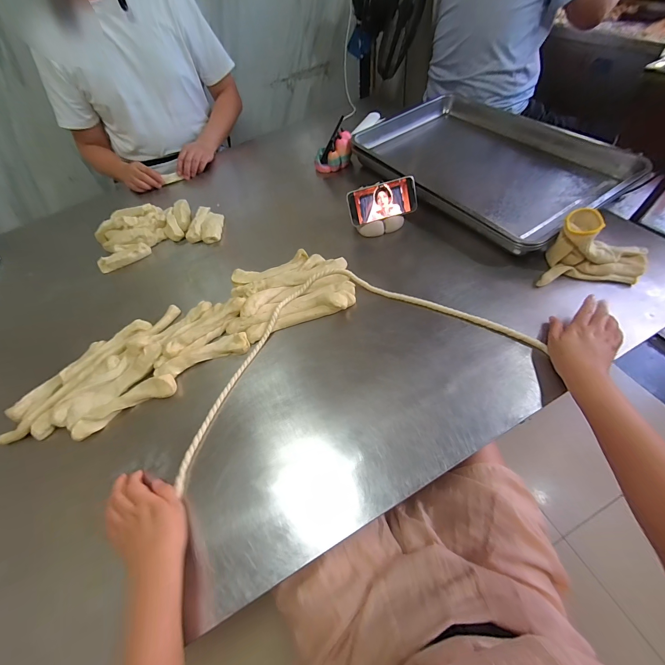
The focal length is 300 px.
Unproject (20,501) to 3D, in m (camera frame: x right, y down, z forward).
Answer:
(-0.801, 0.436, 0.760)

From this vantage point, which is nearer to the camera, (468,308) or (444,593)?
(444,593)

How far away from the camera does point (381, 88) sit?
1.631 meters

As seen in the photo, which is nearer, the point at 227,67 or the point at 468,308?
the point at 468,308

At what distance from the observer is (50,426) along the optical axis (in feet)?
1.629

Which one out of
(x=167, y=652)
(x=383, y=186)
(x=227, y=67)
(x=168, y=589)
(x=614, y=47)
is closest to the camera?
(x=167, y=652)

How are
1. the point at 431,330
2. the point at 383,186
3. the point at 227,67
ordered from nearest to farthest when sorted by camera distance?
the point at 431,330 → the point at 383,186 → the point at 227,67

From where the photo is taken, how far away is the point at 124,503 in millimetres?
397

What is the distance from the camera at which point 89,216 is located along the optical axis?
46.30 inches

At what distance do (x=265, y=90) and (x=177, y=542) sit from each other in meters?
1.714

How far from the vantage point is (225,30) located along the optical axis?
1.225 metres

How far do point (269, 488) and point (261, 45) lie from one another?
1706 mm

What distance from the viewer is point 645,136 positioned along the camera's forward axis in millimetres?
862

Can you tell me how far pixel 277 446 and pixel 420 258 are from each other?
45.7 centimetres

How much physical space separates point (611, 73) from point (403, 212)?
4.197ft

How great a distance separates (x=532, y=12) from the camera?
0.912 meters

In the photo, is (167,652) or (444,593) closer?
(167,652)

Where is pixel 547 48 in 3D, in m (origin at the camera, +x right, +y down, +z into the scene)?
(0.919, -1.211, 1.320)

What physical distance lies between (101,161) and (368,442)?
1.289 m

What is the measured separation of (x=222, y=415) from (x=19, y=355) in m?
0.807

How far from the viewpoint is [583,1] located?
3.074 feet

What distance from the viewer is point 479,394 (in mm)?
469

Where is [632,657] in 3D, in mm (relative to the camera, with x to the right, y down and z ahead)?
(809, 878, 790)
